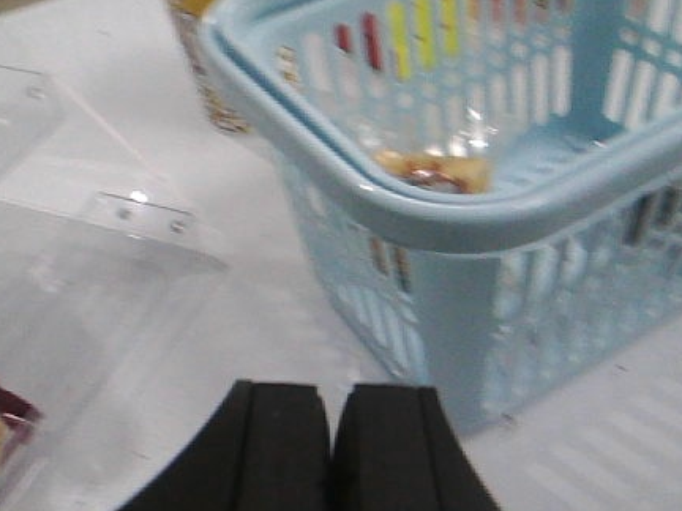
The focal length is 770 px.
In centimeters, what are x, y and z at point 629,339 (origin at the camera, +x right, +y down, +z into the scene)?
(16.7, 4.9, 45.0)

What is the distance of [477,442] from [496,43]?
25.9 centimetres

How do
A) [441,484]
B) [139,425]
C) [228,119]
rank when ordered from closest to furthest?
[441,484], [139,425], [228,119]

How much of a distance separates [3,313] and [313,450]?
1.590ft

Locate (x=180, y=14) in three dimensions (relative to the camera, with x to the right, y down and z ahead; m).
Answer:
(-0.119, -0.179, 0.581)

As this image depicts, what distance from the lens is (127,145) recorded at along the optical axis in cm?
64.9

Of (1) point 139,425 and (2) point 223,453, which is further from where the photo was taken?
(1) point 139,425

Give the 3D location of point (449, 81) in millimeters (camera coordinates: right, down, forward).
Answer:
(70, -114, 507)

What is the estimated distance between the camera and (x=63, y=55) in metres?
0.780

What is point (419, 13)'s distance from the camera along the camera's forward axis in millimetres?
471

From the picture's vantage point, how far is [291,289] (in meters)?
0.518

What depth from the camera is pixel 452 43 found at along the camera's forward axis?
0.495 m

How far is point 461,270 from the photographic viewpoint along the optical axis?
1.033 ft

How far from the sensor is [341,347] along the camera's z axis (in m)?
0.477

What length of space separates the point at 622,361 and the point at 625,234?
0.392 ft

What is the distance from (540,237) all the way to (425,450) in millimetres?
196

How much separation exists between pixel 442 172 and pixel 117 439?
243 mm

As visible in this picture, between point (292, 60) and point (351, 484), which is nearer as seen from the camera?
point (351, 484)

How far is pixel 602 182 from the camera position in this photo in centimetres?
28.4

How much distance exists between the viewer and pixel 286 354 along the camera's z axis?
0.477 metres

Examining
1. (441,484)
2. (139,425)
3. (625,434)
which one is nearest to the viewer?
(441,484)

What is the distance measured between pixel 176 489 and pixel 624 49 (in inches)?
20.67

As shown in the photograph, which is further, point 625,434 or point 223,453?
point 625,434
